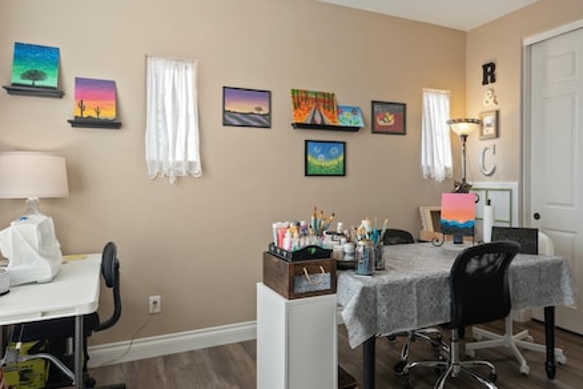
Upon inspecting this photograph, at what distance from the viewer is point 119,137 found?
128 inches

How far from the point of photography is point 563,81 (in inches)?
138

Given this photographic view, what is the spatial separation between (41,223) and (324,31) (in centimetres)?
270

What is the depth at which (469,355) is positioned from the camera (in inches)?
120

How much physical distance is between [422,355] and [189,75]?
2.77 metres

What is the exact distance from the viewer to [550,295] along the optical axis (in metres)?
2.68

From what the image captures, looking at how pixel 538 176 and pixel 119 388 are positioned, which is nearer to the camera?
pixel 119 388

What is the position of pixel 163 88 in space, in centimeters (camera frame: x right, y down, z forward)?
(-97, -82, 332)

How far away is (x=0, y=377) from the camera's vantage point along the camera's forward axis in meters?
2.39

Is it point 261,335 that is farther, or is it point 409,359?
point 409,359

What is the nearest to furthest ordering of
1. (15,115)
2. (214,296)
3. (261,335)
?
(261,335), (15,115), (214,296)

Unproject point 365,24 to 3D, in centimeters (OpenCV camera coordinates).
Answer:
(71, -164, 398)

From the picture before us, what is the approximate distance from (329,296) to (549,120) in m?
2.78

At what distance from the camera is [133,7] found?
322 centimetres

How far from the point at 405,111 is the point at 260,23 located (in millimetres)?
1659

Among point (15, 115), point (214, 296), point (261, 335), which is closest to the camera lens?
point (261, 335)

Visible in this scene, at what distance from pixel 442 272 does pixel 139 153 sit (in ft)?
7.55

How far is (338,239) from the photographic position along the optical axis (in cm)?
250

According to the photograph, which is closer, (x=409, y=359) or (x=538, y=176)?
(x=409, y=359)

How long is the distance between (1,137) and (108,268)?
1223 millimetres

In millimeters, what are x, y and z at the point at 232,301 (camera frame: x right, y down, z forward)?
(-467, 856, 3610)

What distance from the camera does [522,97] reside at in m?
3.82

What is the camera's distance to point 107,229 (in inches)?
128
